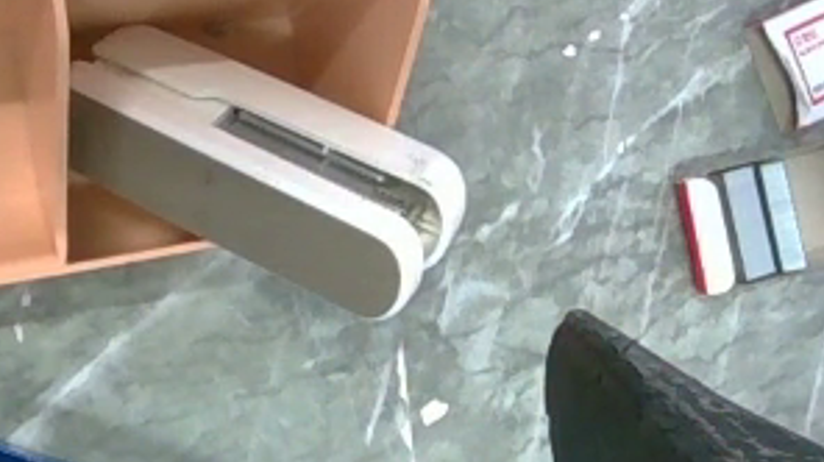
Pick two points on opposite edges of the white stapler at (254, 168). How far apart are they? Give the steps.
Real span ≈ 4.4 cm
Edge pixels: (217, 244), (295, 87)
Apparent span = √((295 − 217)² + (244 − 87)²) = 175 px
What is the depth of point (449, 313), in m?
0.366
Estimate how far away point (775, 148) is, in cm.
40.8
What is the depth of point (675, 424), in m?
0.102
